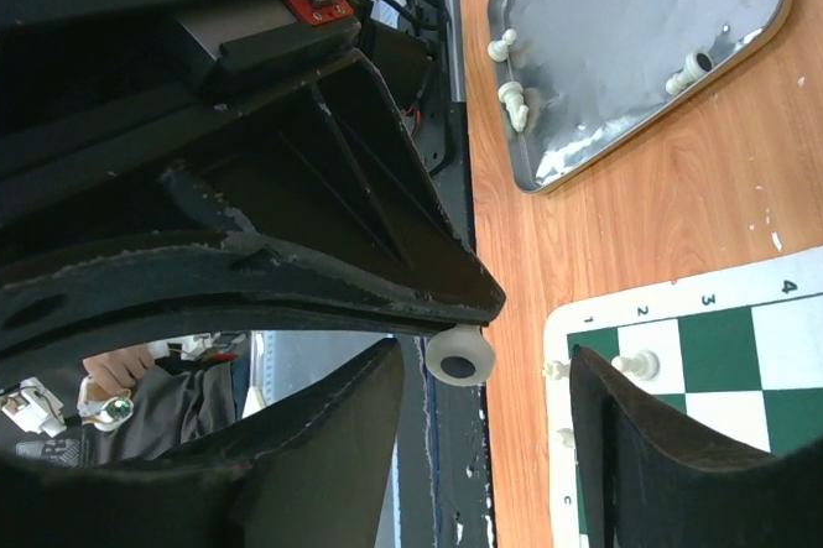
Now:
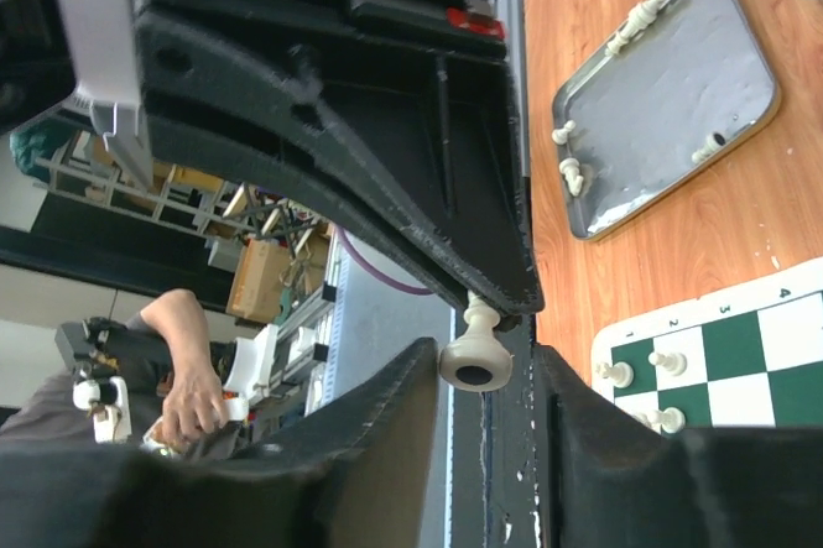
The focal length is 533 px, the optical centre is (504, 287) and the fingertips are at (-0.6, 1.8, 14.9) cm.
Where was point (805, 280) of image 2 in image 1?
[818, 271]
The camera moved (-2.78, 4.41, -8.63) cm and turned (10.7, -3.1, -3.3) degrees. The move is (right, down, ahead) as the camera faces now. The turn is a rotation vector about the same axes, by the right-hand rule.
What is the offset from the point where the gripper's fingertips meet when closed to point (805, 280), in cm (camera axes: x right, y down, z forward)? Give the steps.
Match in image 1: (818, 271)
Lens distortion: small
With the camera's turn undone = (818, 271) rotated by (-10.7, 3.1, 3.3) degrees = (861, 392)
Parallax in y = 392 - 280 = 112 px
Pixels from centre = 392 - 287 = 105 px
Depth = (focal length * move down - pixels from centre * move ahead) / parallax = (533 * 4.41 - 105 * (-8.63)) / 112 = (2350.53 - (-906.15)) / 112 = 3256.68 / 112 = 29.1 cm
Right of the camera ~ 16.6 cm
Down from the camera ~ -0.4 cm
Offset = (right, down, depth) - fingertips = (16.6, -0.4, 29.1) - (-0.6, 1.8, 14.9) = (17.2, -2.2, 14.2) cm
Would closing now pinch that exact spot? no
